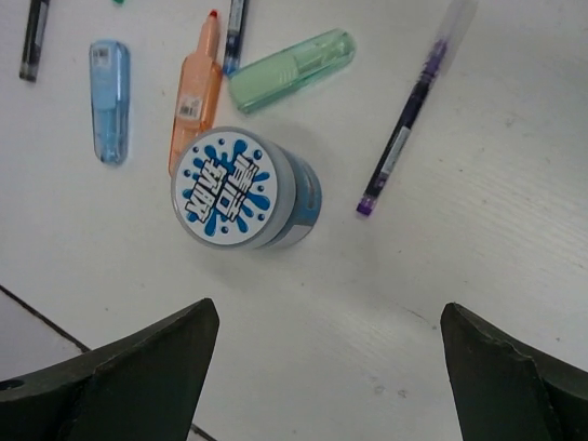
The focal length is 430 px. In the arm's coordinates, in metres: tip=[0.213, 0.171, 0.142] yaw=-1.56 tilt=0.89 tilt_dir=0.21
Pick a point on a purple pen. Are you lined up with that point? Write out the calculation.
Purple pen: at (426, 87)
Where the gripper would land if it went straight down: (383, 288)
Offset right in the picture: about 0.026 m
Offset up in the picture: about 0.124 m
Picture right, in the arm's axes = (cos(yaw), sin(yaw)) = (cos(-1.56), sin(-1.56)) = (0.011, -1.000)
Picture up, in the arm's axes = (-sin(yaw), cos(yaw)) = (1.000, 0.011)
Move = offset right * picture right + offset up * picture up = 0.026 * (0.011, -1.000) + 0.124 * (1.000, 0.011) = (0.124, -0.025) m
New position = tip + move = (0.213, 0.171) + (0.124, -0.025) = (0.337, 0.146) m
Length of the move = sqrt(0.124^2 + (-0.025)^2) = 0.126 m
Lined up (within 0.02 m)? 0.126 >= 0.02, so no
